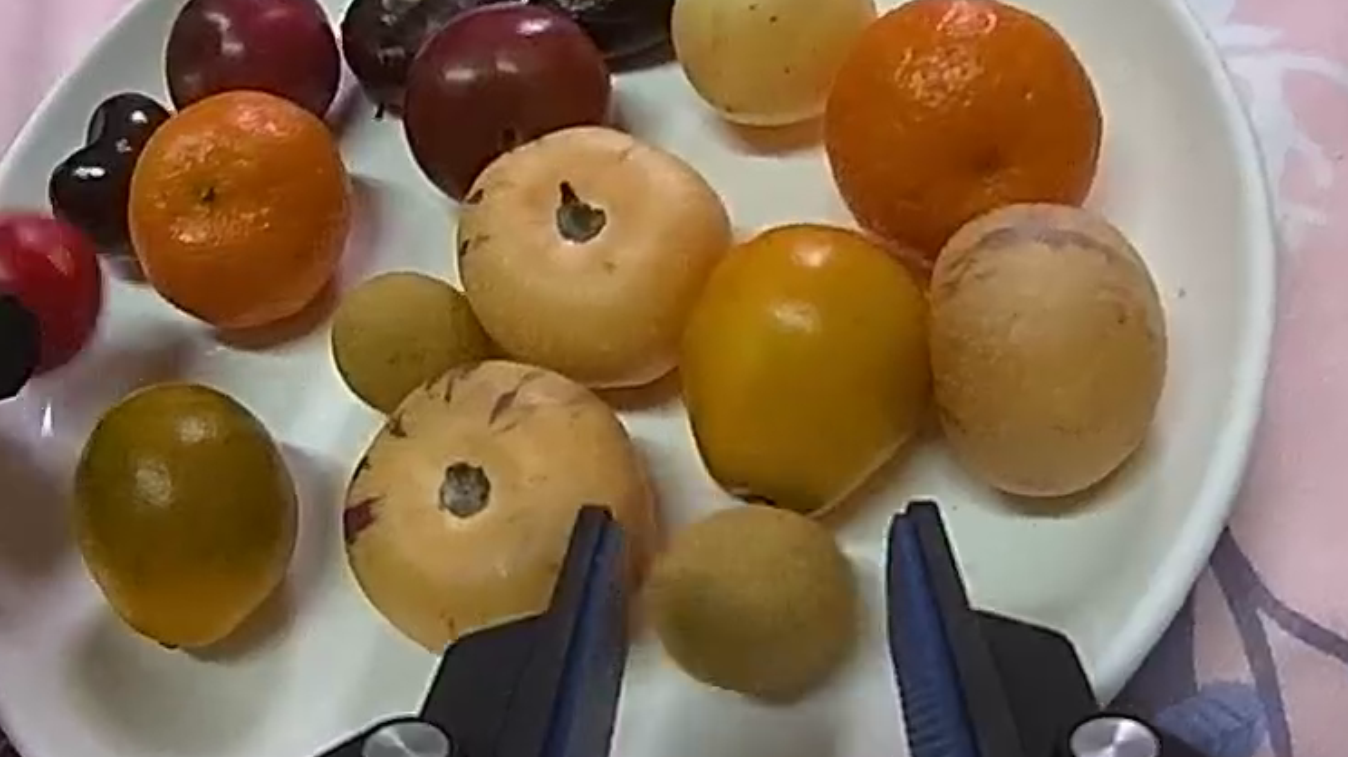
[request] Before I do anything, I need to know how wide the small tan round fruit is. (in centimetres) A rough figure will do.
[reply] 3 cm
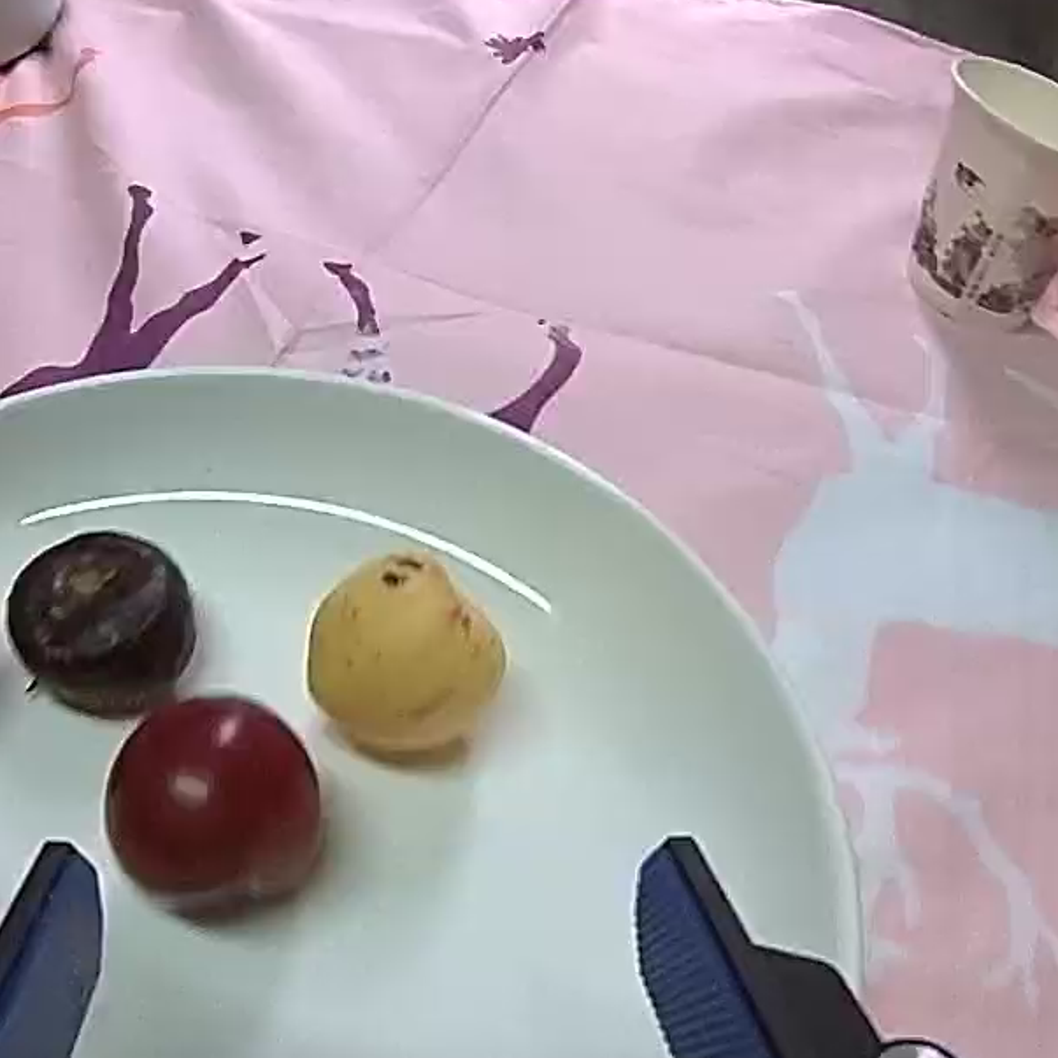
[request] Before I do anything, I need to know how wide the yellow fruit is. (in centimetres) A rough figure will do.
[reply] 4 cm
